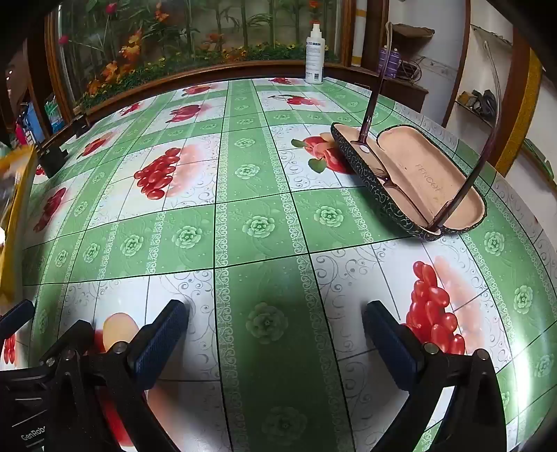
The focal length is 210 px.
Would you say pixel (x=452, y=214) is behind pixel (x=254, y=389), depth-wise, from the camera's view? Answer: Yes
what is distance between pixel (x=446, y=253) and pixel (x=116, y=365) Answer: 21 cm
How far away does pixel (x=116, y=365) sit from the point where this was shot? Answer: 5 cm
